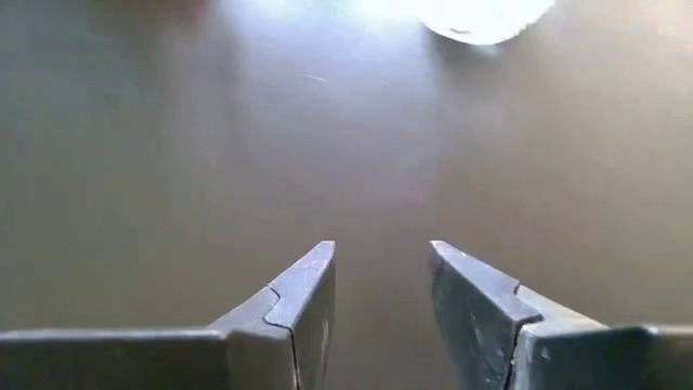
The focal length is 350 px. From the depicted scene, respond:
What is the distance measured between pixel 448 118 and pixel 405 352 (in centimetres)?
11.1

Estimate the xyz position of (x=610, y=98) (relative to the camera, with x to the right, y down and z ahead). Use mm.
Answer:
(122, -47, 166)

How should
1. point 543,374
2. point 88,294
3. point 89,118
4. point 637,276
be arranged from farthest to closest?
point 89,118
point 88,294
point 637,276
point 543,374

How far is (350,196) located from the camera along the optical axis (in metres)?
0.172

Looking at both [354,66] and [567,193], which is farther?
[354,66]

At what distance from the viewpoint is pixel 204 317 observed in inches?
6.52

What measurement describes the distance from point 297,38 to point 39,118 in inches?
6.79

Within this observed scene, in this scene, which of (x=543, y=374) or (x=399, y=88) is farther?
(x=399, y=88)

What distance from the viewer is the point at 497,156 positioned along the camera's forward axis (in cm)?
16.6

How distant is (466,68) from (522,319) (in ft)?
0.505

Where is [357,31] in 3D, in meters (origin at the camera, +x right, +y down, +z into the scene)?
(0.002, -0.094, 0.201)

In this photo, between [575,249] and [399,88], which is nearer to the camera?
[575,249]

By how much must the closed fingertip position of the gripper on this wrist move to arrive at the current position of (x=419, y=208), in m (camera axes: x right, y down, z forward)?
(0.020, -0.013, 0.056)

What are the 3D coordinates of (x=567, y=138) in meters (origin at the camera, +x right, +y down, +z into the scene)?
(0.100, -0.027, 0.163)

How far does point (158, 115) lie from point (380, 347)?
0.584ft

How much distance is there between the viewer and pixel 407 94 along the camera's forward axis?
18.4 cm

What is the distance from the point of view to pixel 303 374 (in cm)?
6.7

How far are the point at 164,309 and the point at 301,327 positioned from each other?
138 millimetres

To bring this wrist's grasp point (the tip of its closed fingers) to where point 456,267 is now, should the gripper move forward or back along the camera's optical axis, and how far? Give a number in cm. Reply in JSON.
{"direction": "back", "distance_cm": 2.5}

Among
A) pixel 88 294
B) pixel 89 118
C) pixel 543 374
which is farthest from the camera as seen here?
pixel 89 118

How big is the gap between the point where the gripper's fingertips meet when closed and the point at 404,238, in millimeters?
54

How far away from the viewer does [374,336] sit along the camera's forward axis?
0.151 meters

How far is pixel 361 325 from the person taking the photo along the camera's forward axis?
0.153 m

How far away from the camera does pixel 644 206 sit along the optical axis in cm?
14.9

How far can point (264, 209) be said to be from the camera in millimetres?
177

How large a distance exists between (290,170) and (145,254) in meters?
0.087

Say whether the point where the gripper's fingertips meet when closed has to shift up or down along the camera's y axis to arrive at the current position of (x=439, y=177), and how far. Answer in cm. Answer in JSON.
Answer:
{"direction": "up", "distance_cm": 2.8}
